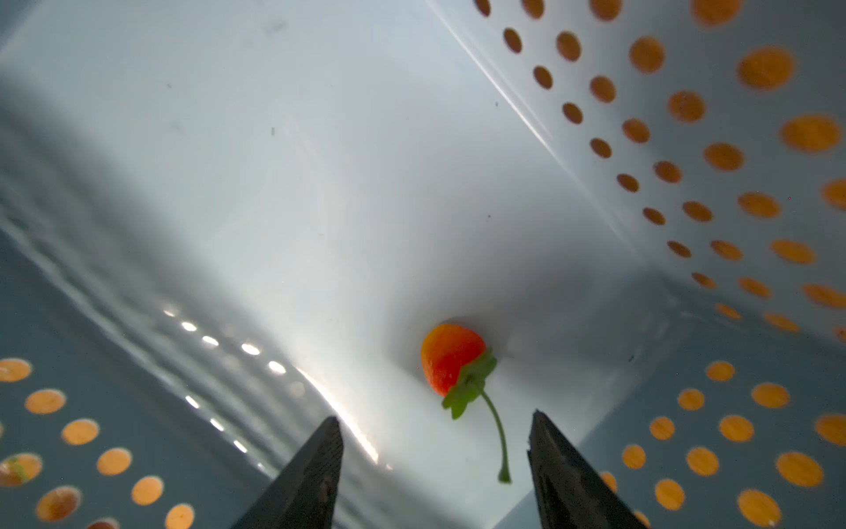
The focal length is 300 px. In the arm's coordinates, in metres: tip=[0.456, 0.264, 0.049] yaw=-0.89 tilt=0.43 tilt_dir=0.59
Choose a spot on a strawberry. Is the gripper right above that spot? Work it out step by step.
Strawberry: at (456, 359)
Spot straight below the gripper: (423, 386)
Gap right in the image ≈ 0.014 m
Gap up in the image ≈ 0.014 m
Image right, in the arm's axes = (cos(yaw), sin(yaw)) = (cos(-0.89), sin(-0.89)) = (0.629, -0.777)
Image up, in the arm's axes = (-sin(yaw), cos(yaw)) = (0.777, 0.629)
Move = gap right · image right + gap up · image up = 0.014 · (0.629, -0.777) + 0.014 · (0.777, 0.629) = (0.020, -0.002) m
New position = tip + move = (0.456, 0.264) + (0.020, -0.002) = (0.476, 0.262) m
Distance to move = √(0.020² + (-0.002)²) = 0.02010 m
Lined up (within 0.02 m)? 0.02010 ≥ 0.02, so no
